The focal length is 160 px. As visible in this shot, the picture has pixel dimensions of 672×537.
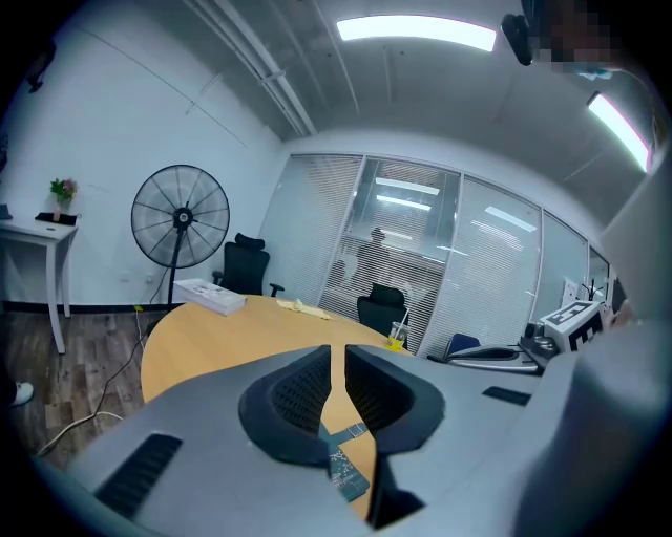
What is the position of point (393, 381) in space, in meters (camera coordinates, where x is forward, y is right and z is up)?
(0.061, 0.026, -0.052)

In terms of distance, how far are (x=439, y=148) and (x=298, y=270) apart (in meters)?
2.137

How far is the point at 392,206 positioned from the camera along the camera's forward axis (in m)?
1.503

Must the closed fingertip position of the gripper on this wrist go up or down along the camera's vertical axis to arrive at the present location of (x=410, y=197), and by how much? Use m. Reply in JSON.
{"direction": "up", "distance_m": 0.767}

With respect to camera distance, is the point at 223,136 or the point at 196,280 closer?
the point at 196,280

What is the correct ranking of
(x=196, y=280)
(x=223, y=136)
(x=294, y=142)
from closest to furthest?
(x=196, y=280), (x=223, y=136), (x=294, y=142)

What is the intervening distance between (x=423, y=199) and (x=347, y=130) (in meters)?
1.402

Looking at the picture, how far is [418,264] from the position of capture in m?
1.383

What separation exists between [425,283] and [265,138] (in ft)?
8.797

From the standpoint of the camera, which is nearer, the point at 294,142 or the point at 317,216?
the point at 317,216

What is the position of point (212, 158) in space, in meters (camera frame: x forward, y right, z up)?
(1.236, -1.330, 1.169)

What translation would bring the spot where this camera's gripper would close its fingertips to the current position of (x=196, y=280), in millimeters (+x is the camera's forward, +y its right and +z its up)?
(467, -639, -7)

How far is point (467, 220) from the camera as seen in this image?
1243 millimetres

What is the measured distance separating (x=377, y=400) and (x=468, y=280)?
1.646 metres

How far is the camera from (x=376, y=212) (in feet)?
5.064

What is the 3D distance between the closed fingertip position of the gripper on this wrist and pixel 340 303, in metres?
1.478

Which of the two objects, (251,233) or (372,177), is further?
(251,233)

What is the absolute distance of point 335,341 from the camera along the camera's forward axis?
61.6 cm

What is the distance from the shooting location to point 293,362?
80 millimetres

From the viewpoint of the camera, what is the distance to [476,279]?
117.8 cm

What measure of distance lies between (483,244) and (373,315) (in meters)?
1.261

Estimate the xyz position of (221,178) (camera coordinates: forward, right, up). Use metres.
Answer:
(1.400, -1.291, 0.993)

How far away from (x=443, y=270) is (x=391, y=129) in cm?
179.3

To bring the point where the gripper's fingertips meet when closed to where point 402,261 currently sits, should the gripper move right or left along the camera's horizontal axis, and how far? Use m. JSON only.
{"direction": "right", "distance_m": 0.618}

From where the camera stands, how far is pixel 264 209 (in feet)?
6.518

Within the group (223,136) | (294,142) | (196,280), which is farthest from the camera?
(294,142)

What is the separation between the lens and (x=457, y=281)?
4.053ft
